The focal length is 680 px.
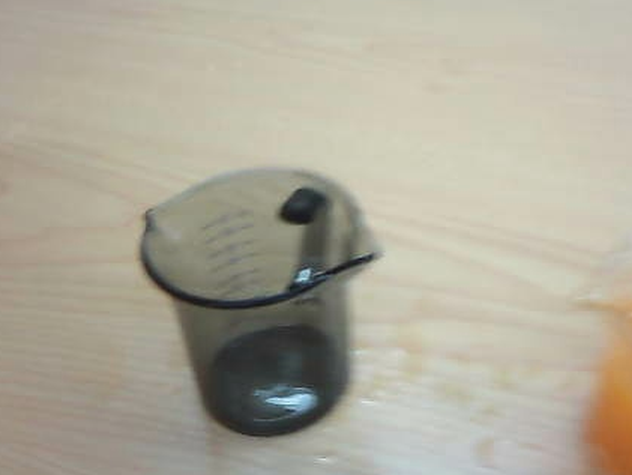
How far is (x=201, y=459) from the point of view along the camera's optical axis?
0.206m

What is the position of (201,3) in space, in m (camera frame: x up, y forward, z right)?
(0.159, 0.473, -0.077)

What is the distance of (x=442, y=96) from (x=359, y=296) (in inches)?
6.03

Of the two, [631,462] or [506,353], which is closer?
[631,462]

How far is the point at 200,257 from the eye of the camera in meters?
0.205

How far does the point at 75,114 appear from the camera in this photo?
1.200 feet

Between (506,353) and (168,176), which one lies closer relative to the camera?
(506,353)

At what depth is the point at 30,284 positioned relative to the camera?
27.0 cm

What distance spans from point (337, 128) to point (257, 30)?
0.427 ft

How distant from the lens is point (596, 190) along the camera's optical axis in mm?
288

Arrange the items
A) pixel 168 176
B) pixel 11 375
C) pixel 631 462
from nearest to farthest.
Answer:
pixel 631 462
pixel 11 375
pixel 168 176

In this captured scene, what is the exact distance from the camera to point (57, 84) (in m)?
0.392

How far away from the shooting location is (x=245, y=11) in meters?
0.460

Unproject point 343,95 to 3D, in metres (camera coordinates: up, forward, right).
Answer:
(0.076, 0.366, 0.015)

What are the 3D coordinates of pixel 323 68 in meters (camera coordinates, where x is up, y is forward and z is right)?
(0.097, 0.390, 0.004)

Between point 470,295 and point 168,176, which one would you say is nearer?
point 470,295

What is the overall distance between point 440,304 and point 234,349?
3.54 inches

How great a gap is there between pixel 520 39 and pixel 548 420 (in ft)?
0.892

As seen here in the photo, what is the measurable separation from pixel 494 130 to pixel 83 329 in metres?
0.206

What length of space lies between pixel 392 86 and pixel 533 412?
21.4 cm

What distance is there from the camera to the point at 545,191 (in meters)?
0.291

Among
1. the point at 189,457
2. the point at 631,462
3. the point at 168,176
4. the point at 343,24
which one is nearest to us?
the point at 631,462

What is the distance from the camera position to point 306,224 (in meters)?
0.215
